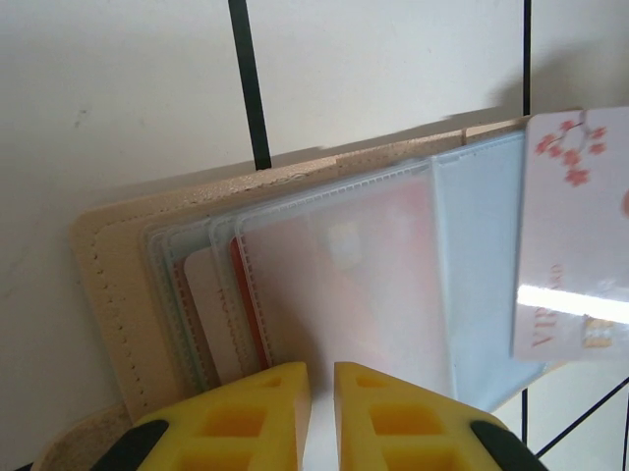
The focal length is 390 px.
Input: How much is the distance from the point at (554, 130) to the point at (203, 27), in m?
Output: 0.10
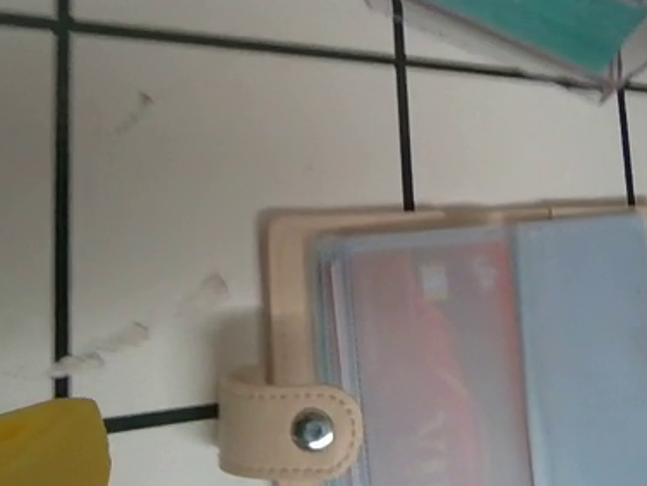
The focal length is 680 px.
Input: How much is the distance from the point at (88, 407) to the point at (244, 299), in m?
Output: 0.09
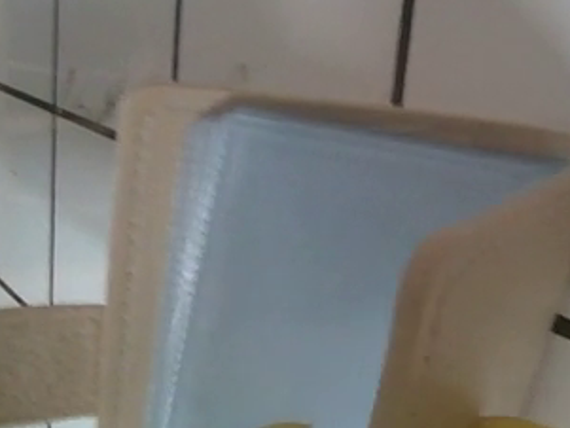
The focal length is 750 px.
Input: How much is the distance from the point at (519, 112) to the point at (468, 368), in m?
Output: 0.07
